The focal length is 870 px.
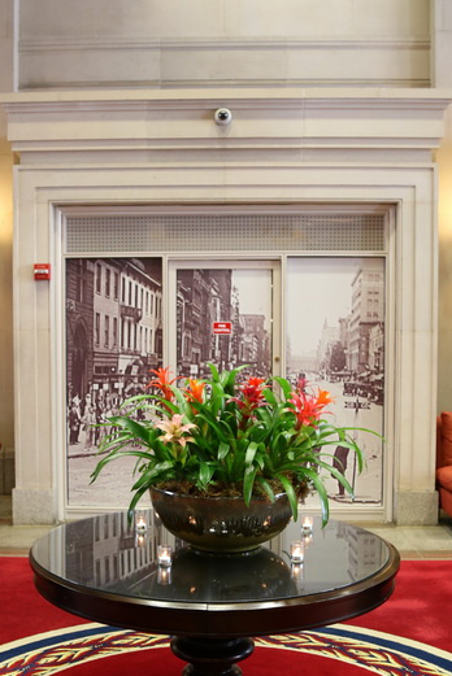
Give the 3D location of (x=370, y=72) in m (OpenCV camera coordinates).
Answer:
(1.22, -2.25, 7.57)

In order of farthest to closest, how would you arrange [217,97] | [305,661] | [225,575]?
1. [217,97]
2. [305,661]
3. [225,575]

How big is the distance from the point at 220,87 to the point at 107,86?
97cm

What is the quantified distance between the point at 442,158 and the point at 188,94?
225 centimetres

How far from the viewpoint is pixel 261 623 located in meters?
2.69

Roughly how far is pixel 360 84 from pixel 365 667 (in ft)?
17.0

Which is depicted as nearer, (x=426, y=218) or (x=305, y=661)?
(x=305, y=661)

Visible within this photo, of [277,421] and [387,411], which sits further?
[387,411]

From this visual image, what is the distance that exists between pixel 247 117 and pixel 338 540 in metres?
4.02

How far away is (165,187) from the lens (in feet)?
22.0

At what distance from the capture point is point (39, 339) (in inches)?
265

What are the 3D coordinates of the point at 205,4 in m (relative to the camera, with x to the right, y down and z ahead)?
(-0.18, -2.85, 7.58)

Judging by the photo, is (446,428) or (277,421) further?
(446,428)

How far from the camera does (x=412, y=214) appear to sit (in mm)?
6762

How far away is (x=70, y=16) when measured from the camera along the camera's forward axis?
298 inches

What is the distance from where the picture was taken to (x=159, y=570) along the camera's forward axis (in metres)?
3.03

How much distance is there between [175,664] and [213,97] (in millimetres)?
4245

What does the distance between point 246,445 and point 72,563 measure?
0.77m

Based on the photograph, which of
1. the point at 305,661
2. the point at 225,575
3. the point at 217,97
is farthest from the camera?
the point at 217,97

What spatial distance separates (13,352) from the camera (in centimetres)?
713

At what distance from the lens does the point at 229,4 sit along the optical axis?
7.58m

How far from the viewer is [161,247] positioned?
6.92 metres

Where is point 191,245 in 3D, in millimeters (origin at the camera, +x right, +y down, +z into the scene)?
(-274, -726, 6933)
